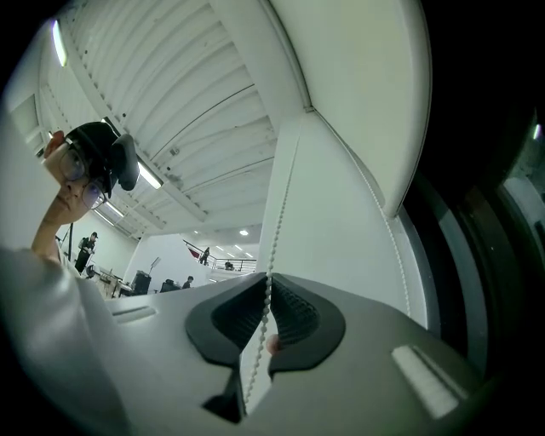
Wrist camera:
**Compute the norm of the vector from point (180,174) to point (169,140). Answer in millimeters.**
517

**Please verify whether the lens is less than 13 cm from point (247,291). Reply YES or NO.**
YES.

